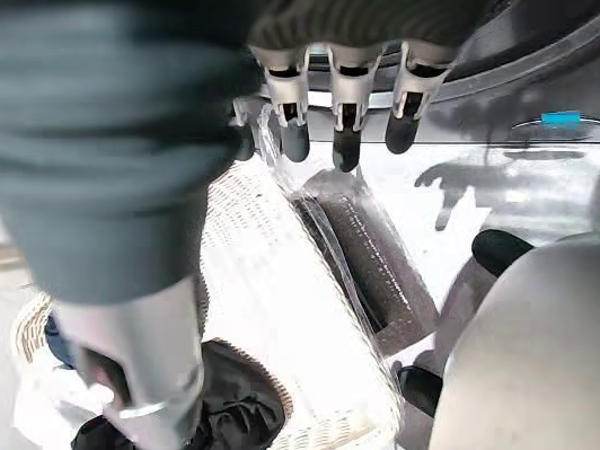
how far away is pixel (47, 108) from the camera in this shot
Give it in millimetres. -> 46 millimetres
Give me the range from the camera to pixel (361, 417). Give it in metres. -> 0.359 metres
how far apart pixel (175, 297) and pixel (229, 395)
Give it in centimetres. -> 38.2 centimetres
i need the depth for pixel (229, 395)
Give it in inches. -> 15.6 inches
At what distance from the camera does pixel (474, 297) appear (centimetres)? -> 63.5 centimetres
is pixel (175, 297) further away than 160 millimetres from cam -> no
